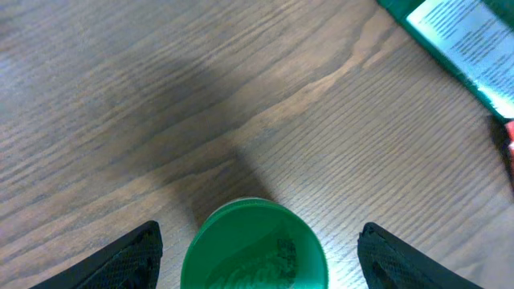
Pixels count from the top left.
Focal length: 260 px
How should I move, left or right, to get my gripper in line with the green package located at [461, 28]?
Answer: right
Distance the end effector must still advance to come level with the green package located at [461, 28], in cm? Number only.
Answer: 17.5
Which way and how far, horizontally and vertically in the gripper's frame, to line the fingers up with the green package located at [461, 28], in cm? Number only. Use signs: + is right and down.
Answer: [17.6, -6.4]
